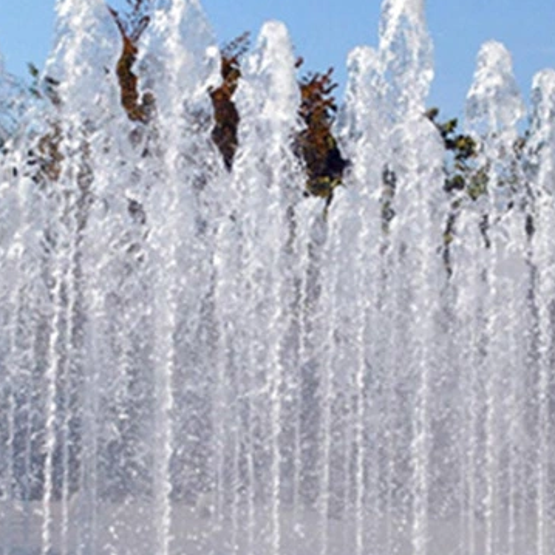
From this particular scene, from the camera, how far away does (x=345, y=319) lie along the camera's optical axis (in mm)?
21600

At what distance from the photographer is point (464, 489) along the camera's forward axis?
20898 millimetres

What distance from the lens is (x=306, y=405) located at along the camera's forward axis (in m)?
24.1

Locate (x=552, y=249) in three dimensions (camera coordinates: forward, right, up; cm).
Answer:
(1975, 312, 31)

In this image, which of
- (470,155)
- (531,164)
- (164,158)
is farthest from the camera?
(470,155)

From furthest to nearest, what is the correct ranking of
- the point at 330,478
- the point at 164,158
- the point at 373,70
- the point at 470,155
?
the point at 470,155, the point at 330,478, the point at 373,70, the point at 164,158

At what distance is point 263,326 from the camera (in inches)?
851

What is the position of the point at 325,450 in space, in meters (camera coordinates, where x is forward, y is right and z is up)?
(20.78, 0.57, -2.04)

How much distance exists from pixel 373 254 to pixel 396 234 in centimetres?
165

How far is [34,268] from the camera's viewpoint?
22.7 meters

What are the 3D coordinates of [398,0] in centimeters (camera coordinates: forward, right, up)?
(1178, 82, 188)

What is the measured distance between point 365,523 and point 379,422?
161cm

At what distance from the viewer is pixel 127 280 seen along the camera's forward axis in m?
24.8

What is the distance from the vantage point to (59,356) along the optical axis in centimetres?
2347

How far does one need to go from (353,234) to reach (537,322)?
3.99 metres

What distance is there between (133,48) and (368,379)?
13118 mm

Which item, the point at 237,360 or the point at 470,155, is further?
the point at 470,155

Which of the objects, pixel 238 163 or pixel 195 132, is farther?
pixel 195 132

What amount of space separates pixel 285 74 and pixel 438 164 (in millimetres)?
2685

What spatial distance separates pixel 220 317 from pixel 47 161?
8.78 m

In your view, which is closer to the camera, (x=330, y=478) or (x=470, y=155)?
(x=330, y=478)

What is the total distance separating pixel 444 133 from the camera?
125 ft

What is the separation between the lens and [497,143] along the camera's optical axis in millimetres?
16487
